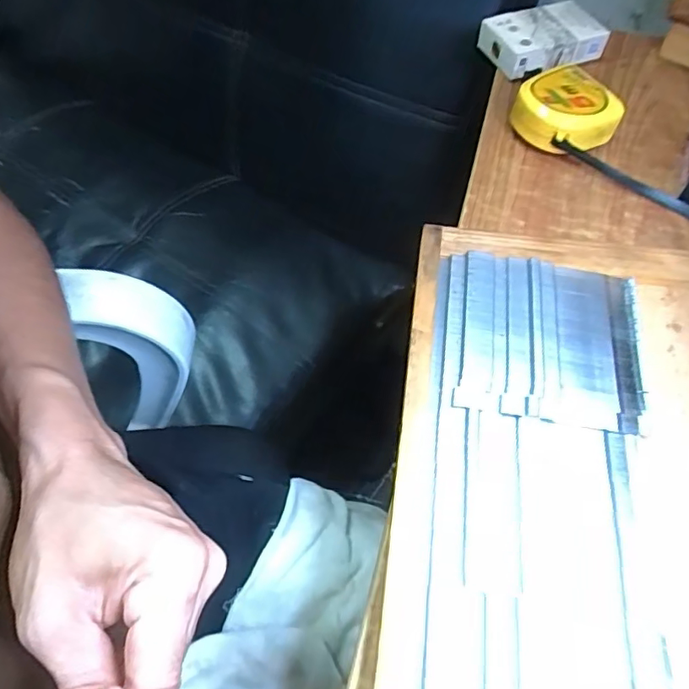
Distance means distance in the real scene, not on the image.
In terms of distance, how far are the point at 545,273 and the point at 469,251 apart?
47mm

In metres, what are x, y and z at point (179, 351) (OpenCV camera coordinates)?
(-0.151, 0.007, 0.498)

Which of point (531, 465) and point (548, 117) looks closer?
point (531, 465)

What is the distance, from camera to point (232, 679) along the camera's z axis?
1.247 ft

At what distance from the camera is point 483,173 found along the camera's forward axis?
1.295 ft

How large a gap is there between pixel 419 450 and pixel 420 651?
88mm

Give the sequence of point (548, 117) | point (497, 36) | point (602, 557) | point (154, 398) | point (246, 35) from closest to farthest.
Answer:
point (602, 557), point (548, 117), point (497, 36), point (154, 398), point (246, 35)

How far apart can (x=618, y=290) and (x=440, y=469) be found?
0.538 ft

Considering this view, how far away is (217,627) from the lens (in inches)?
15.89

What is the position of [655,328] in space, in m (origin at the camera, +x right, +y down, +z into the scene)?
(0.182, -0.010, 0.319)

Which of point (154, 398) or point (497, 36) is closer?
point (497, 36)

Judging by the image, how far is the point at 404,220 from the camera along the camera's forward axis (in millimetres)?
913

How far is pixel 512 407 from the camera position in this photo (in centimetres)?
28.6

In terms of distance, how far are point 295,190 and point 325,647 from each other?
2.536ft

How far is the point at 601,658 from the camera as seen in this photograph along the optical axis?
0.757ft

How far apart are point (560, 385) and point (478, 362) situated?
0.04 metres

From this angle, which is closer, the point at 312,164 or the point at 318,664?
the point at 318,664

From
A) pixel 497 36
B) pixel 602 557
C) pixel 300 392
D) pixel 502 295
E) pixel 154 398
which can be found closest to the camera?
pixel 602 557

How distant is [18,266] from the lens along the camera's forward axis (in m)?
0.34

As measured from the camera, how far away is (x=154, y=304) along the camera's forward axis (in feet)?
1.57

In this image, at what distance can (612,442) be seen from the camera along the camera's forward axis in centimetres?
27.9

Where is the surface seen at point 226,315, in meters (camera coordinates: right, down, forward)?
(-0.163, -0.040, 0.753)

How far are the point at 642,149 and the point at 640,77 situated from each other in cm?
8.5
